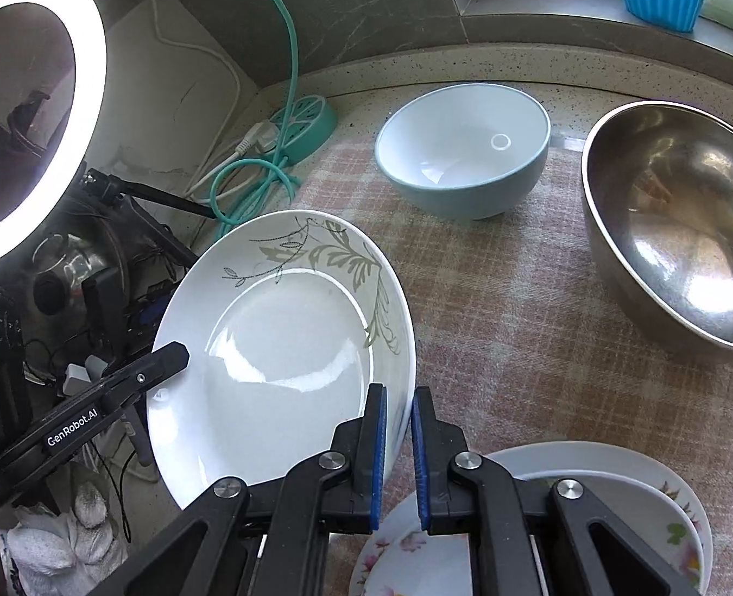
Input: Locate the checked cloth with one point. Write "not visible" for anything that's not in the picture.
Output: (528, 346)
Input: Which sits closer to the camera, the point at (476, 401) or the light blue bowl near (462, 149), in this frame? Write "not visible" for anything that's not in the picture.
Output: point at (476, 401)
